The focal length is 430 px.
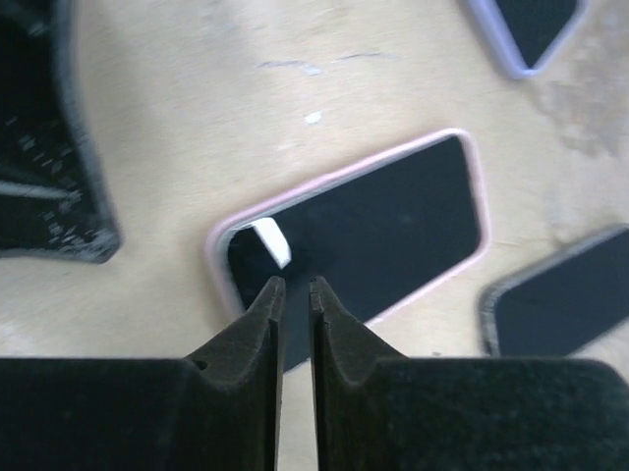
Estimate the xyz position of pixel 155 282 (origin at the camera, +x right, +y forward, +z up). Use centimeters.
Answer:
(-6.6, 17.5, -1.9)

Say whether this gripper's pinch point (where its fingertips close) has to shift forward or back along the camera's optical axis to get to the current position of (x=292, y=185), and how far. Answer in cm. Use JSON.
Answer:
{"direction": "forward", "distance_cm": 4.9}

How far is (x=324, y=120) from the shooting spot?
202 mm

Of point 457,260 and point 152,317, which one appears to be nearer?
point 152,317

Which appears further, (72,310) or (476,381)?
(72,310)

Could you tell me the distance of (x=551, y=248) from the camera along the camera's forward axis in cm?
28.7

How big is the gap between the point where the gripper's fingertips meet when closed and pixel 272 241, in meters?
0.036

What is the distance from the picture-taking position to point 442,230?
0.739 feet

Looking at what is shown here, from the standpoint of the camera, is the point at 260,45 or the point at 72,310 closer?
the point at 72,310

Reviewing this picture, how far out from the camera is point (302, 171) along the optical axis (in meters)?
0.200

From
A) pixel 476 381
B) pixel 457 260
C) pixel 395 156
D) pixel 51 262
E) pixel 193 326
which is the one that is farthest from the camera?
pixel 457 260

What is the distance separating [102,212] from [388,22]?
6.49 inches

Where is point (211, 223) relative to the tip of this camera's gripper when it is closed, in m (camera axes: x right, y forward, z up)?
(-0.038, 0.034, 0.023)

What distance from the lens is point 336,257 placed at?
0.195m

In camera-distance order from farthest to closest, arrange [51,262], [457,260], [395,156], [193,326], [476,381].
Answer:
[457,260], [395,156], [193,326], [51,262], [476,381]

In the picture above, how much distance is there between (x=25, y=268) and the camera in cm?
15.3

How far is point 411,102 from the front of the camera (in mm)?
223

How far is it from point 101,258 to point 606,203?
329 mm

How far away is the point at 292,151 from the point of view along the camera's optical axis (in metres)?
0.196

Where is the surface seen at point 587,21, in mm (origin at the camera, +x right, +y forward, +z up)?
(175, 278, 138)

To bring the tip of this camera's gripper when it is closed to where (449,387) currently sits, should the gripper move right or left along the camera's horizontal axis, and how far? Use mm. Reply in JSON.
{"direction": "right", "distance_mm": 17}

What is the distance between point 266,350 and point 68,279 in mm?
114

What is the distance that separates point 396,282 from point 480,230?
0.206ft

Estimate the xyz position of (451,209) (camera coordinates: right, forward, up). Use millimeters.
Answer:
(72, 227, 14)

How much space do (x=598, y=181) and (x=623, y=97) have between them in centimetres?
6.2

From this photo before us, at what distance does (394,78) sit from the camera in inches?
8.54

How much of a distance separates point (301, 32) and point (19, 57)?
0.440 ft
